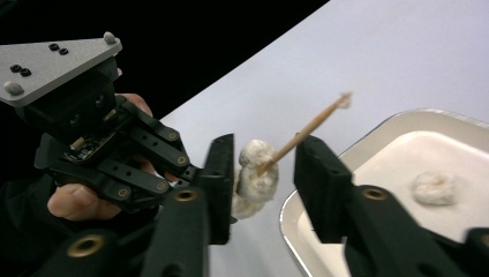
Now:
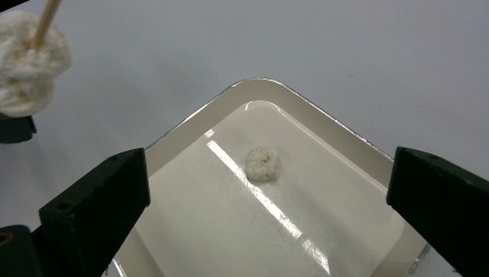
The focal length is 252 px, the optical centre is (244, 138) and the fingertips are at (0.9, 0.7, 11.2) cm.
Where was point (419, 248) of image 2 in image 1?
out of view
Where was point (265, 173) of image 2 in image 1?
[441, 196]
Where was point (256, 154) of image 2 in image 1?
[426, 177]
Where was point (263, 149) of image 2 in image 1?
[433, 173]
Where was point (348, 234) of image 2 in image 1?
out of view
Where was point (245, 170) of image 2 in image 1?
[413, 194]
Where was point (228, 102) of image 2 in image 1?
[386, 133]
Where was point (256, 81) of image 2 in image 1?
[412, 113]
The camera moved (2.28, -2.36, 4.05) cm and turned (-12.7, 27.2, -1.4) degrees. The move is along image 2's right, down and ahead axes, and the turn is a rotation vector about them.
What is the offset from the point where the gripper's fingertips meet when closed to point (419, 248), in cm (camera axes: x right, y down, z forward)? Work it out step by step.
In image 1: out of view, so can't triangulate
Depth ≈ 12.6 cm
Right of the camera ≈ 8.9 cm
Down from the camera ≈ 5.6 cm
From the fingertips = (right, down, depth) - fingertips = (8.9, 5.6, 12.6) - (0.9, 0.7, 11.2) = (8.0, 4.9, 1.4) cm
Between the fingers? no
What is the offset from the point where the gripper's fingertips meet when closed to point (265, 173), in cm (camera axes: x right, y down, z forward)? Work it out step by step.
In image 1: (441, 196)
Lens distortion: small
Without the rotation = (441, 196) rotated by (12.7, -27.2, 1.4) degrees = (289, 135)
Disparity in y = 135 - 173 = -38 px
Pixels from centre = 135 - 138 = -3 px
Depth = (focal length · move down - pixels from centre · move ahead) / disparity = (252 · (-2.36) - (-3) · 4.05) / (-38) = (-594.72 - (-12.15)) / (-38) = -582.57 / (-38) = 15.3 cm
Right of the camera = (x - centre x) · depth / focal length = (265 - 244) · 15.3 / 252 = 1.3 cm
Down from the camera = (y - centre y) · depth / focal length = (173 - 138) · 15.3 / 252 = 2.1 cm
From the fingertips = (right, down, depth) - fingertips = (1.3, 2.1, 15.3) - (0.9, 0.7, 11.2) = (0.4, 1.4, 4.1) cm
Between the fingers? no
